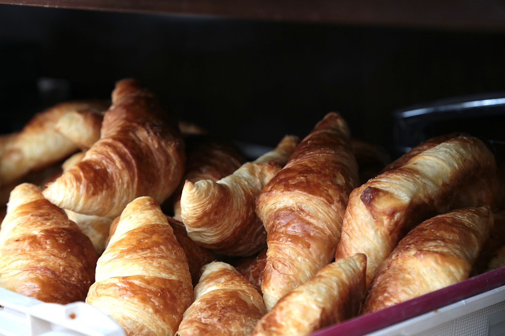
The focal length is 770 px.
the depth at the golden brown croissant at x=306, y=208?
50.5 cm.
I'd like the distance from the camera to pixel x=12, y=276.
50.6 cm.
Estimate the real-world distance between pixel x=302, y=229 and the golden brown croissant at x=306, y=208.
1.6 cm.
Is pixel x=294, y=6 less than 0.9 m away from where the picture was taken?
Yes.
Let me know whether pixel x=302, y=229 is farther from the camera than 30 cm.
Yes.
